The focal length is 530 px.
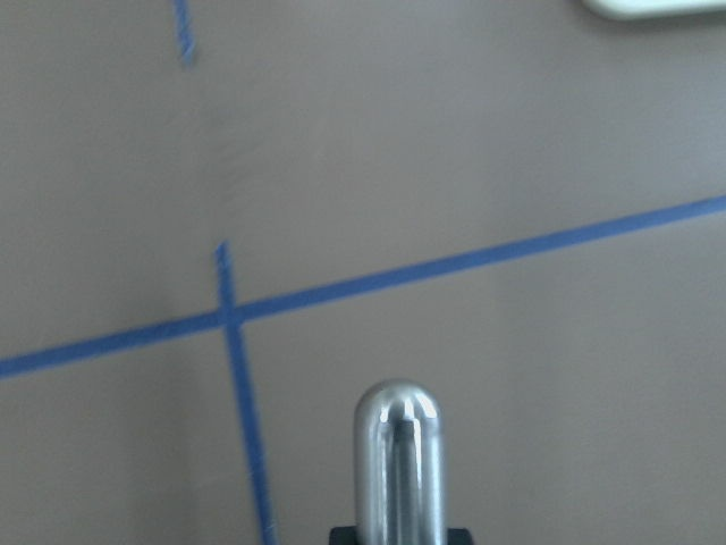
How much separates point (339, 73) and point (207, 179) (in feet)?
0.323

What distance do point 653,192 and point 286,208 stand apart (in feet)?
0.740

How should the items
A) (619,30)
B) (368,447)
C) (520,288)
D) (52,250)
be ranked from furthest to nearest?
(619,30) → (520,288) → (52,250) → (368,447)

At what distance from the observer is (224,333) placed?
0.917 feet

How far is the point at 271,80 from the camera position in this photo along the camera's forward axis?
0.300 meters

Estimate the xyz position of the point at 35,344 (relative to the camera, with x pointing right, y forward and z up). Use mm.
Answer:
(-166, 267, -35)

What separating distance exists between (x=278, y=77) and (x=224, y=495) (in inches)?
8.99

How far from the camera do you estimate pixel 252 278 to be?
28.5cm

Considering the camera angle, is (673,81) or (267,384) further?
(673,81)

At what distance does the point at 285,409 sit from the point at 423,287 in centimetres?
10.1

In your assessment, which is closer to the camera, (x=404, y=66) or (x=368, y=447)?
(x=368, y=447)

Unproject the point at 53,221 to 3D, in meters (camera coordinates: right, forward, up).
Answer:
(-0.162, 0.276, 0.028)

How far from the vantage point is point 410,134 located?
308 mm

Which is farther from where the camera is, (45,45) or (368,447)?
(45,45)

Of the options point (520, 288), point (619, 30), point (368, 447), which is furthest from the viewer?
point (619, 30)

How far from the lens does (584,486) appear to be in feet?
0.977

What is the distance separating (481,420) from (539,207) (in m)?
0.129

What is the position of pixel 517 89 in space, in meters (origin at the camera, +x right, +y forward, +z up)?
(0.094, 0.322, 0.114)

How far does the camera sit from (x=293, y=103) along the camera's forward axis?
0.984 ft

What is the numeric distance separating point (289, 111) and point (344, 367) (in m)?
0.147

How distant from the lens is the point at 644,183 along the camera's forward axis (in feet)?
1.070

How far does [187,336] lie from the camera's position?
27.7 centimetres

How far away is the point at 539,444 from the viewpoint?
297mm
